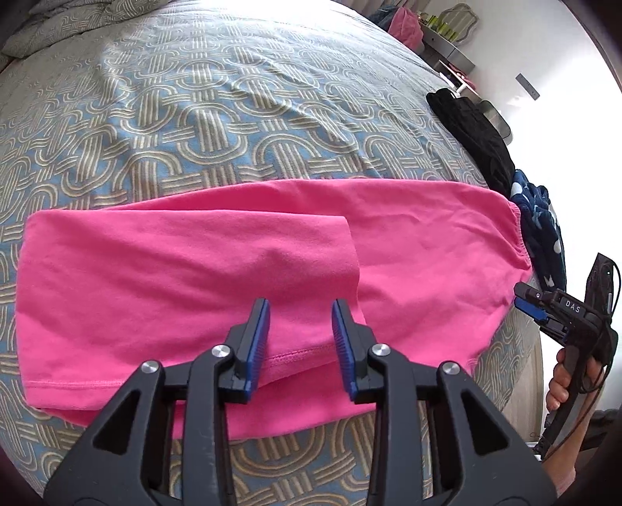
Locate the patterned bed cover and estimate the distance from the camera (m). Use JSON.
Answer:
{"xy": [195, 117], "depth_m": 0.192}

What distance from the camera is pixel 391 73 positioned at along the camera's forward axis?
0.396m

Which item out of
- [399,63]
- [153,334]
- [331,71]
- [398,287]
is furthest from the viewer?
[399,63]

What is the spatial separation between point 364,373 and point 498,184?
0.455 meters

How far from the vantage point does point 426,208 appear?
0.737 ft

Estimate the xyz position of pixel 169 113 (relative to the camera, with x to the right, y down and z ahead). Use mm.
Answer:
(-132, -136, 187)

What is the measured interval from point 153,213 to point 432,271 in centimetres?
22.6

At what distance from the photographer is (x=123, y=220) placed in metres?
0.122

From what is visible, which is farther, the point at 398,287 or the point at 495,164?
the point at 495,164

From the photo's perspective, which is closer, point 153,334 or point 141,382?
point 141,382

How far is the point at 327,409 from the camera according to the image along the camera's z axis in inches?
4.72

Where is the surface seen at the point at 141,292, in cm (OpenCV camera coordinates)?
(-9.1, 2.6, 11.4)

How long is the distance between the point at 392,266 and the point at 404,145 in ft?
0.620

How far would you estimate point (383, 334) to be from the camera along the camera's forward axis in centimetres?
15.4

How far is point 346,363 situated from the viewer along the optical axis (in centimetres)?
7.9

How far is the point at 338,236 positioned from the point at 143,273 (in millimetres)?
124

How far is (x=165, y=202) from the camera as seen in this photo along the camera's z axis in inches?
5.60

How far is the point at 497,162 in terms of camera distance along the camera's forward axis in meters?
0.331
